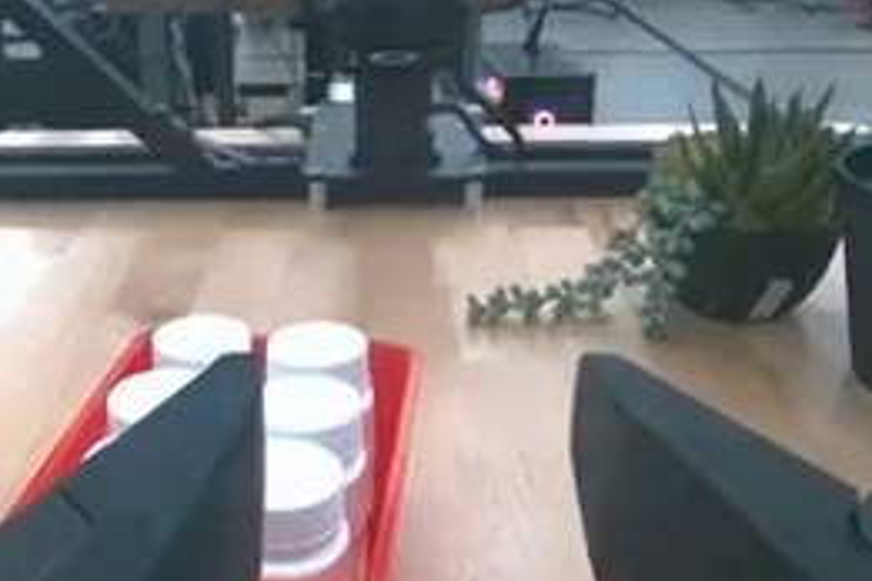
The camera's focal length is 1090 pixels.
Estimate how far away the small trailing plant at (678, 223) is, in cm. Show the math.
Physical size ≈ 17.7 cm
Opposite edges: (529, 322), (830, 124)
Apparent size = √((830 − 529)² + (322 − 124)²) = 360 px
Depth = focal length × physical size ÷ apparent size = 1090 × 17.7 ÷ 360 = 53.6 cm
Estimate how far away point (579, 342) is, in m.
0.544
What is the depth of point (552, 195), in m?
0.760
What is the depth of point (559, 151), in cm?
79.9
